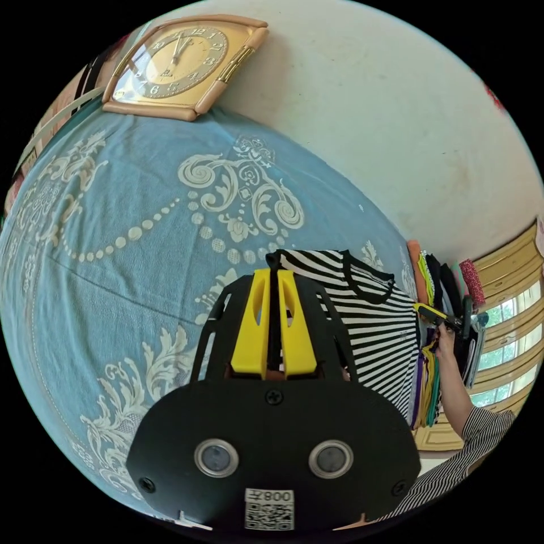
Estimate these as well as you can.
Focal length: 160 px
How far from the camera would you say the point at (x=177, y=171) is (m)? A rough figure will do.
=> 0.20
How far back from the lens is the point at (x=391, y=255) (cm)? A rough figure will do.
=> 51
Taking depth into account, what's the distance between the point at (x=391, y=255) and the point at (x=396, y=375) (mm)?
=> 425
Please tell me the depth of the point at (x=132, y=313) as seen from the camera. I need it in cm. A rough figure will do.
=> 13
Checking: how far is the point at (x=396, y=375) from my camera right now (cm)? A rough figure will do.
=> 32
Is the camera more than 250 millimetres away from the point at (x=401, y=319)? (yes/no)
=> Yes.
